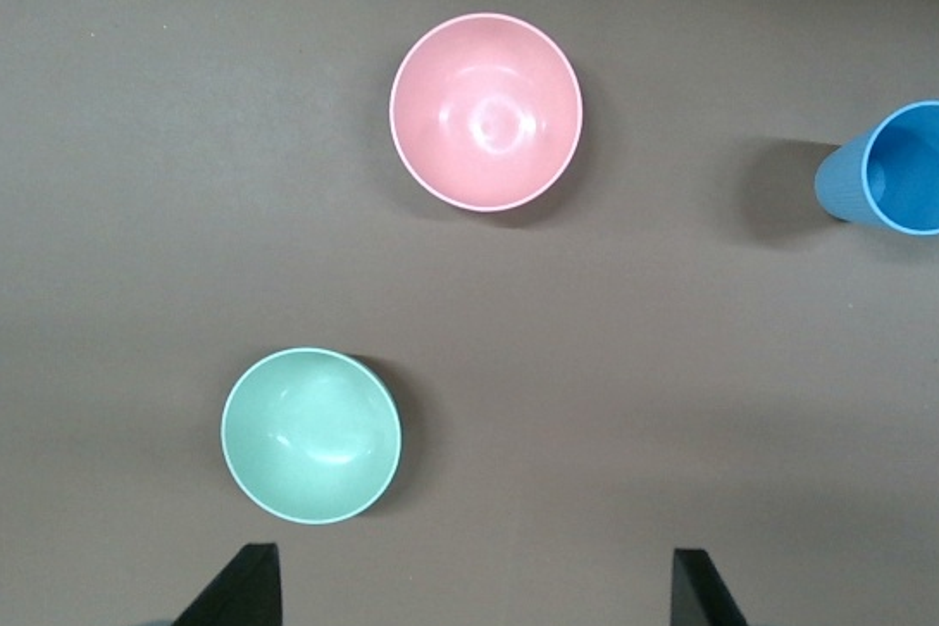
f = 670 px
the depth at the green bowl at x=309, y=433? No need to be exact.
55 cm, roughly.
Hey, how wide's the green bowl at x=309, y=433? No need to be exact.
It's about 14 cm across.
